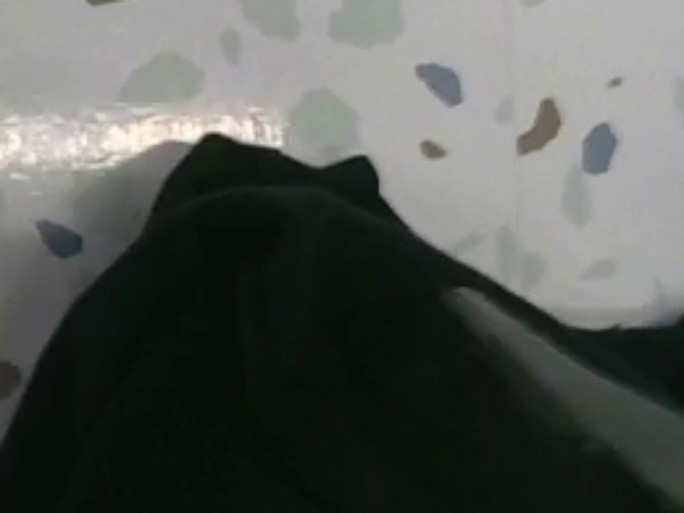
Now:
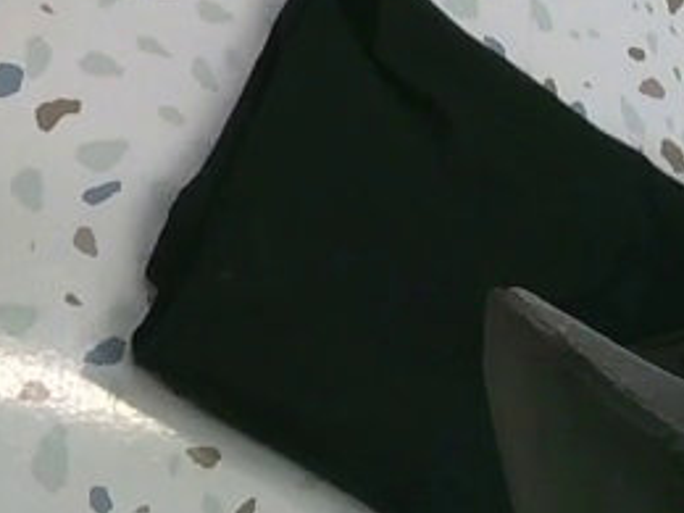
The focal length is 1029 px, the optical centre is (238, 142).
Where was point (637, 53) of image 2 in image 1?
out of view
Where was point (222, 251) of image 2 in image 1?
out of view
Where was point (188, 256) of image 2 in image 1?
out of view
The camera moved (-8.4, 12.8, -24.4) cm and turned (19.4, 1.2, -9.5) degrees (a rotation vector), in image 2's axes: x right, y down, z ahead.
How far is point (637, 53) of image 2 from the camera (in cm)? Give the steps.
In image 1: out of view, so can't triangulate
Estimated depth ≈ 55.4 cm
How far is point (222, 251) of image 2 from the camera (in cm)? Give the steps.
In image 1: out of view, so can't triangulate
Estimated depth ≈ 38.1 cm
